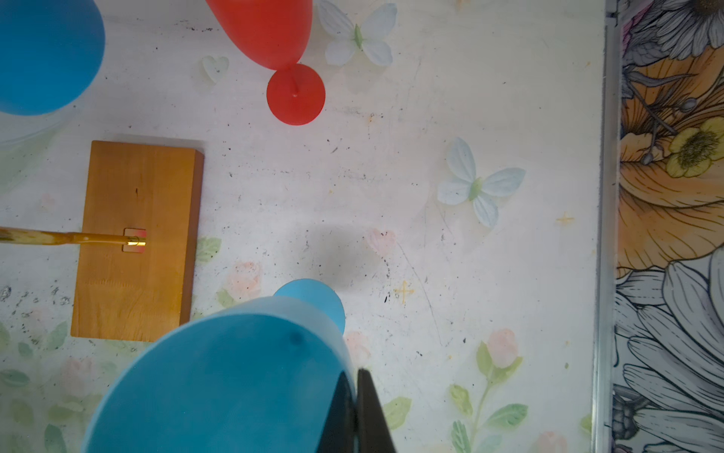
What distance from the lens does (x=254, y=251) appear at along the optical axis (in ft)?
1.039

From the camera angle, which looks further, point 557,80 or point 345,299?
point 557,80

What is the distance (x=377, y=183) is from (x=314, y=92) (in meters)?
0.136

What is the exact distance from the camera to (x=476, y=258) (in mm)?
325

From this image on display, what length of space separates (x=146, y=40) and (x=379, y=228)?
0.372 metres

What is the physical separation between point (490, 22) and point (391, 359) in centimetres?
43.4

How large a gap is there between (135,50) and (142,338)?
1.094 feet

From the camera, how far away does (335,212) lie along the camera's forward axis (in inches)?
12.67

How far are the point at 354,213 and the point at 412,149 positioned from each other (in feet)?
0.357

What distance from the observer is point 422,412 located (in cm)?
31.6

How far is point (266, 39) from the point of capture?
0.625ft

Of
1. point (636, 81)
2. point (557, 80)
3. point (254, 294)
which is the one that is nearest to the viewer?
point (254, 294)

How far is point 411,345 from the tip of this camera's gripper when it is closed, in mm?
247

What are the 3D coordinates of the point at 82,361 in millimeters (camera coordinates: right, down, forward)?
(-330, 136, 306)

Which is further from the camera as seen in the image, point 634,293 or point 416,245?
point 634,293

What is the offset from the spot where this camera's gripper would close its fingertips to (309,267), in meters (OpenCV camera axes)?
(-0.056, -0.018, 0.224)

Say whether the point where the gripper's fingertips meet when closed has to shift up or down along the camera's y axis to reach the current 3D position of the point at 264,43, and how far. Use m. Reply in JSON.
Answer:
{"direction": "up", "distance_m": 0.192}

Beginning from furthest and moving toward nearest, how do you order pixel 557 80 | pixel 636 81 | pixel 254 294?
pixel 636 81
pixel 557 80
pixel 254 294

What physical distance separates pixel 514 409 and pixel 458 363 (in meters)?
0.090

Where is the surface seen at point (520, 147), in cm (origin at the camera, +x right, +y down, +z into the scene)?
(21.8, -11.4, 33.3)

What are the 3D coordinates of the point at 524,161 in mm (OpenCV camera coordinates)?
(223, -97, 333)

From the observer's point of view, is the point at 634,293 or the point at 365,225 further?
the point at 634,293

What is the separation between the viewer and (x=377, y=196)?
0.324 m

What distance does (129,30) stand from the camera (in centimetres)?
32.3

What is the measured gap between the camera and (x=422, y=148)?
0.329 m

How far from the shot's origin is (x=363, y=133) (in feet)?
1.073

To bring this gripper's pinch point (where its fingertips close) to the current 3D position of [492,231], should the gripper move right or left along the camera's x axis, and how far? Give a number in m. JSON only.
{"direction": "right", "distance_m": 0.179}
